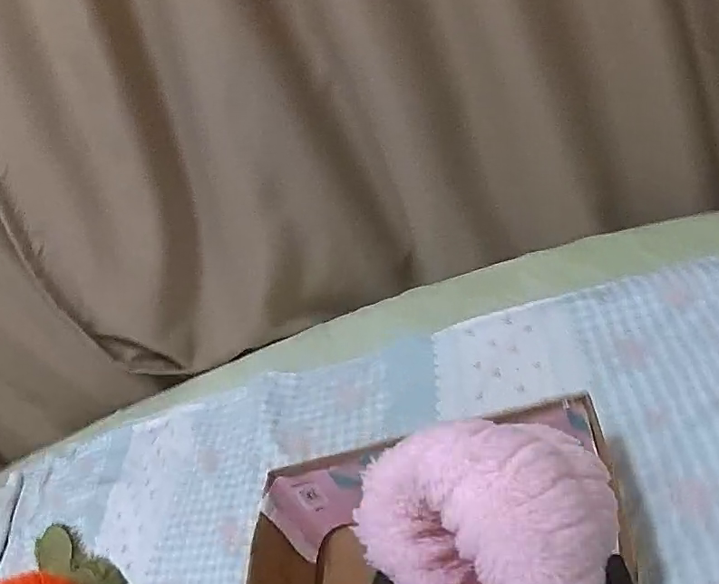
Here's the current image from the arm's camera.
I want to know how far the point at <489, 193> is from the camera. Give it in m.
0.843 meters or so.
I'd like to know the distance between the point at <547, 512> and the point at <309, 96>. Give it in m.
About 0.783 meters, straight-line.
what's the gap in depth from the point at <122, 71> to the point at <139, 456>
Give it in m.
Looks like 0.135 meters.
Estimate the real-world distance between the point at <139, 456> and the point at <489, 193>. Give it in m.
Roughly 0.706 meters in a straight line.
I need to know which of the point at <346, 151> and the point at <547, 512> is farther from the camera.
Probably the point at <346, 151>.
